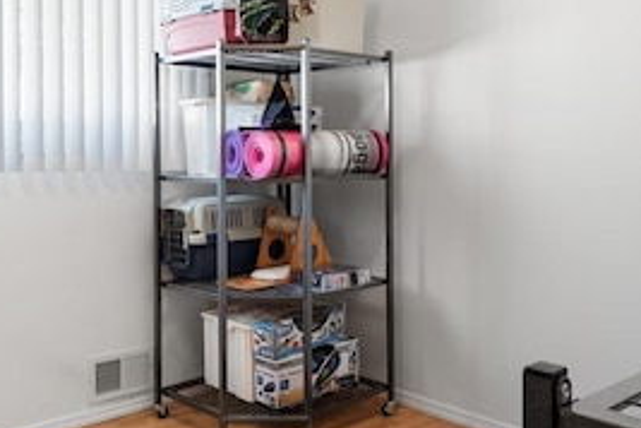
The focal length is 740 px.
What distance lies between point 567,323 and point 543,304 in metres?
0.11

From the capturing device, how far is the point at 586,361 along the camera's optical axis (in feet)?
8.48

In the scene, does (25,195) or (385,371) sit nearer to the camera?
(25,195)

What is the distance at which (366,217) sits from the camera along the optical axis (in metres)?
3.39

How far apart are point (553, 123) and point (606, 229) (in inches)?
16.8

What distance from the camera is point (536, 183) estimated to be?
2702 mm

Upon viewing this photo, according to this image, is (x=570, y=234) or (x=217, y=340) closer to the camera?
(x=570, y=234)

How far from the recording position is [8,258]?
282 cm

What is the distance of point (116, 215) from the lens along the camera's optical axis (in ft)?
10.1

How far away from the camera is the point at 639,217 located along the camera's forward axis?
2.40 m

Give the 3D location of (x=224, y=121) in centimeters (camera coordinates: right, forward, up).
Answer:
(-36, 280, 36)

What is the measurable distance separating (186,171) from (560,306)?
5.27 ft

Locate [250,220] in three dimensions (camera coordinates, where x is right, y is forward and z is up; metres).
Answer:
(-0.29, 3.11, -0.02)

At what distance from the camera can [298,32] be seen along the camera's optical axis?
9.74ft

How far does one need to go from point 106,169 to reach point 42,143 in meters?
0.29

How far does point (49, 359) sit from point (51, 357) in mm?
12

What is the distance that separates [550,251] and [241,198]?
1.26 meters

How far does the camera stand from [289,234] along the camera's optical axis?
3.09 m

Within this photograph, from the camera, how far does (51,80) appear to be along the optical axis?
112 inches

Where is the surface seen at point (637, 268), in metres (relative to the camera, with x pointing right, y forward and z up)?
(1.05, 2.42, -0.18)

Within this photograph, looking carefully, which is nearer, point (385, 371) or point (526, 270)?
point (526, 270)
